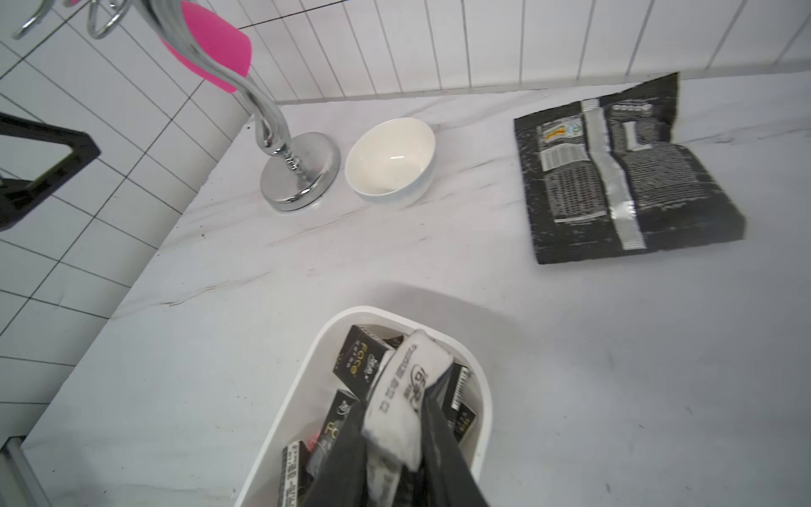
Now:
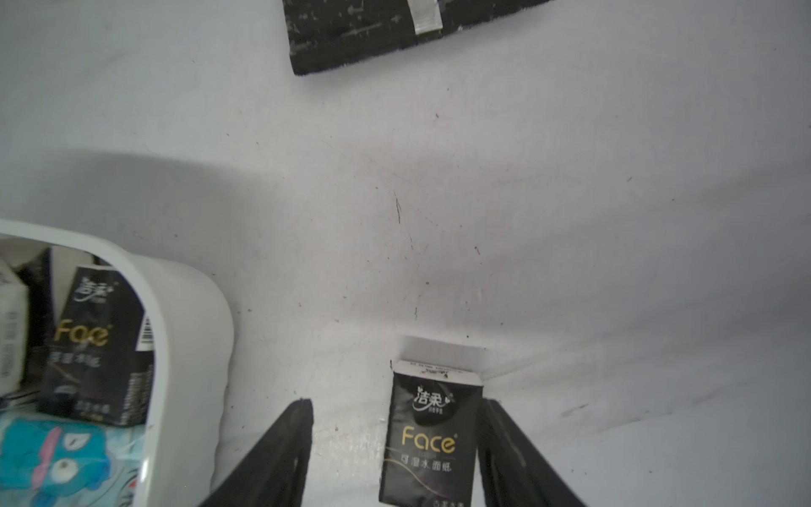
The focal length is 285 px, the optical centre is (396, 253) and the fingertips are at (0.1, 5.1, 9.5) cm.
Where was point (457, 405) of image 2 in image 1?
out of view
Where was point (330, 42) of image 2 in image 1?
[562, 248]
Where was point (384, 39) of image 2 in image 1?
[600, 250]
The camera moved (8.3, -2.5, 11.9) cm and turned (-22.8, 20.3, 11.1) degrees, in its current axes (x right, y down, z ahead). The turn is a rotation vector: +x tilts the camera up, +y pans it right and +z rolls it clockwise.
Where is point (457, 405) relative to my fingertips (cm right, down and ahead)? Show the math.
In image 1: out of view, so can't triangulate
Depth by eye ≈ 14.0 cm
Right of the camera ≈ 3.0 cm
Down from the camera ≈ 7.0 cm
From the fingertips = (right, down, depth) − fingertips = (3.0, 7.0, 14.0) − (0.1, 5.1, 9.5) = (2.9, 1.9, 4.5) cm
Between the fingers? no
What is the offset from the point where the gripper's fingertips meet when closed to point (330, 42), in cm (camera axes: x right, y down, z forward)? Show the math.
In image 1: (562, 248)
Lens distortion: small
Corrected for the turn = (562, 248) rotated by (22.8, -20.3, -11.1) degrees = (441, 113)
Disparity in x = 441 − 330 = 111 px
Pixels from centre = 441 − 396 = 45 px
Depth = (focal length × move right − pixels from centre × move ahead) ÷ disparity = (285 × 8.3 − 45 × 11.9) ÷ 111 = (2365.5 − 535.5) ÷ 111 = 1830 ÷ 111 = 16.5 cm
Right of the camera ≈ -3.8 cm
Down from the camera ≈ -11.4 cm
From the fingertips = (right, down, depth) − fingertips = (-3.8, -11.4, 16.5) − (0.1, 5.1, 9.5) = (-3.9, -16.5, 7.0) cm
Between the fingers? no
